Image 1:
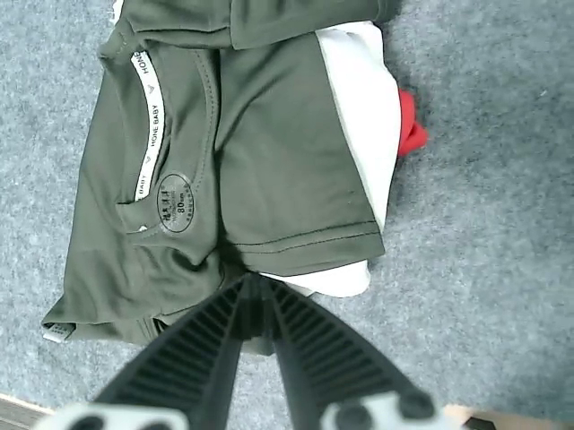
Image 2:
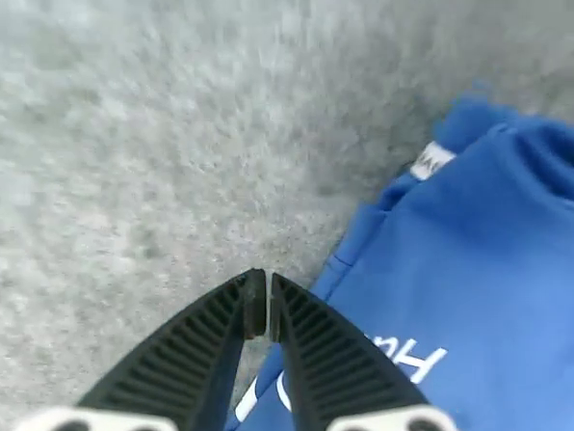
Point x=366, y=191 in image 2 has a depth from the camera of 151 millimeters.
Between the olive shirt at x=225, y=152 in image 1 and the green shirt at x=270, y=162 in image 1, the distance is 23 millimeters.
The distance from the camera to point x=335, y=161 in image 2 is 147 millimeters.
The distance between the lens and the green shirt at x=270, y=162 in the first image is 184 millimeters.
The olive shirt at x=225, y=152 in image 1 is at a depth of 190 millimeters.
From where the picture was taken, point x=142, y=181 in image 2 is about 150 millimeters away.
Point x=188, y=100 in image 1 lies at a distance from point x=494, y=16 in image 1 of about 156 millimeters.
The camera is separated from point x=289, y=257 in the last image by 162 millimeters.
